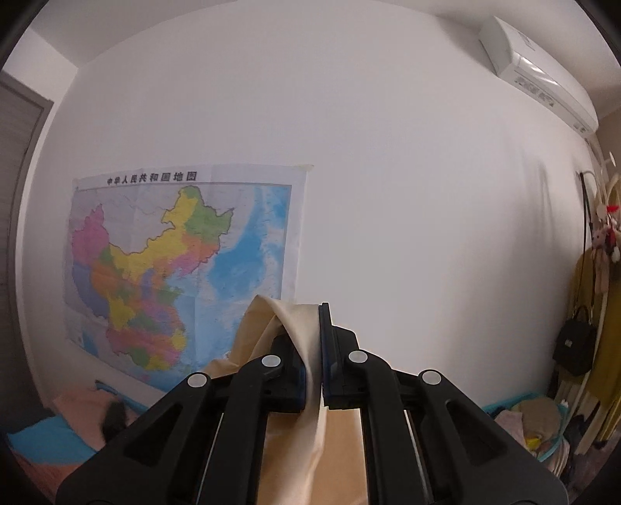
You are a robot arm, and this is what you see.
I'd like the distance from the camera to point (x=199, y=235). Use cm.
Estimated at 49.5 centimeters.

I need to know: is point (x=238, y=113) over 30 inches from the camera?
no

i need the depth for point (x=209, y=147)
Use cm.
Depth: 50.4 centimeters.

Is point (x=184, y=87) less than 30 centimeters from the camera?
no

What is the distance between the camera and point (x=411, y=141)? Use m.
0.461 meters.

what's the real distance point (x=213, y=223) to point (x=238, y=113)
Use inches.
11.0 inches

